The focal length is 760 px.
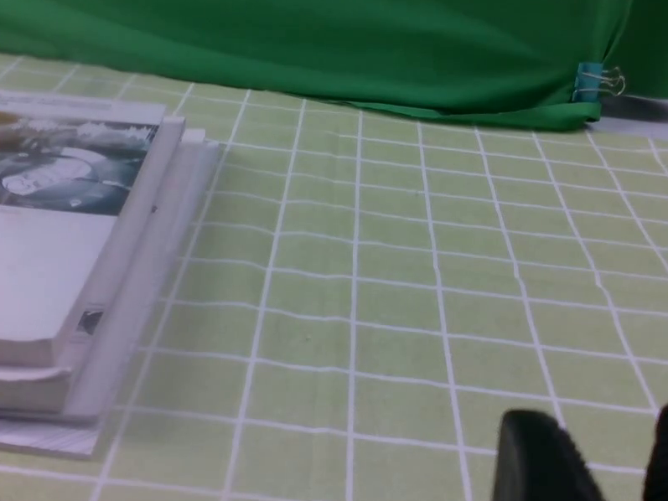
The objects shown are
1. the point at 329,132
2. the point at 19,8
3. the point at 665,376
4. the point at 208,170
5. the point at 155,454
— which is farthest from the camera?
the point at 19,8

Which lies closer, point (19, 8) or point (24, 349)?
point (24, 349)

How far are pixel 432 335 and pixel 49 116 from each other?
0.889ft

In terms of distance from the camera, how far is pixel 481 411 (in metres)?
0.33

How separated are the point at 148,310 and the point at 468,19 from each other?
36.9 centimetres

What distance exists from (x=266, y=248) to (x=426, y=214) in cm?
11.2

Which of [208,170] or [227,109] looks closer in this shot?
[208,170]

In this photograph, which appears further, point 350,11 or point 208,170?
point 350,11

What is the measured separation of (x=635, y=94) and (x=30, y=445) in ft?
1.82

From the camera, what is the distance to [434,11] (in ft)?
1.96

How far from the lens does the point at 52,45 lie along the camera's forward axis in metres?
0.63

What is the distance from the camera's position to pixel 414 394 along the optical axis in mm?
335

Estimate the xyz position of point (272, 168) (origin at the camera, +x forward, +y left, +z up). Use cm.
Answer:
(51.1, 4.1, 5.5)

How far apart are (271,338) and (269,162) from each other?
0.19 m

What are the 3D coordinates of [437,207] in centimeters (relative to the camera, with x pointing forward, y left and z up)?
(48.8, -6.7, 2.8)

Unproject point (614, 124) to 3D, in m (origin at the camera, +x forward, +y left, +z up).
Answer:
(0.645, -0.236, 0.106)

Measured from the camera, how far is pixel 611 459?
0.32 m

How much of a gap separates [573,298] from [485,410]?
0.11m

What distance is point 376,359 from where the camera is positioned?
1.154ft

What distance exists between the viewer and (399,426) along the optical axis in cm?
31.7

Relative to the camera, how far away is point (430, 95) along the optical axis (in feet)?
2.04

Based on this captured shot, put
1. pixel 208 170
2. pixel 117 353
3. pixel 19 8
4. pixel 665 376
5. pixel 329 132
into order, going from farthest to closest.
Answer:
pixel 19 8 > pixel 329 132 > pixel 208 170 > pixel 665 376 > pixel 117 353

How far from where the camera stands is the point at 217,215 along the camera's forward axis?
17.69 inches
